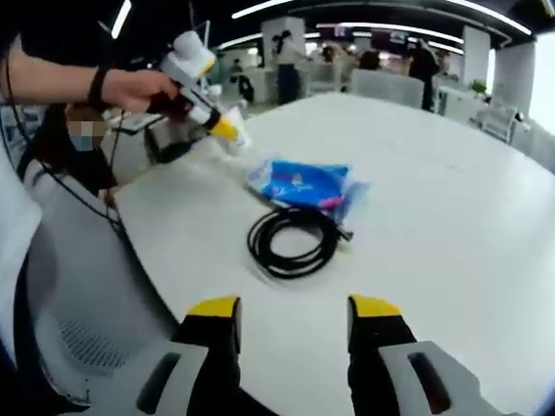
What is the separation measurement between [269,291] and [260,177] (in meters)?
0.22

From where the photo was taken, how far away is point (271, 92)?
11.660ft

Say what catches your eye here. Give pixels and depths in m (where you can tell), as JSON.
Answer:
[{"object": "grey mesh chair", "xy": [72, 308]}, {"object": "cup", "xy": [238, 141], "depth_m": 0.360}, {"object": "cable", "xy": [293, 240]}]

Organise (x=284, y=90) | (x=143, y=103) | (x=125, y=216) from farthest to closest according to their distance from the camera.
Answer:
(x=284, y=90) > (x=125, y=216) > (x=143, y=103)

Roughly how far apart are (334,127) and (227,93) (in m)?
4.21

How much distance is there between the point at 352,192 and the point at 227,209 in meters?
0.20

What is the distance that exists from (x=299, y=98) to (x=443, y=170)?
3308 millimetres

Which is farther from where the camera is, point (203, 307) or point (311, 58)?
point (311, 58)

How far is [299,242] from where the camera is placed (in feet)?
0.89

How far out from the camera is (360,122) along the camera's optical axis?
0.61m

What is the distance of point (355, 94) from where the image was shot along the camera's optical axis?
1023 mm

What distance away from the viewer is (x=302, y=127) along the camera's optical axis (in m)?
0.60

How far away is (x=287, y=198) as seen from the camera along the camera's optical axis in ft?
1.04

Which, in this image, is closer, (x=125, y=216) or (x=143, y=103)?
(x=143, y=103)

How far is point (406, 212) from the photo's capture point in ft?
0.94

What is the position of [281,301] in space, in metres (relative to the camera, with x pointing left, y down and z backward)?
(-0.003, 0.103, -0.211)

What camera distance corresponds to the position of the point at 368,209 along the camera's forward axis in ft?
0.99

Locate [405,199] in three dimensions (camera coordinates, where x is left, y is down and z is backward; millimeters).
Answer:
(-221, -15, -311)
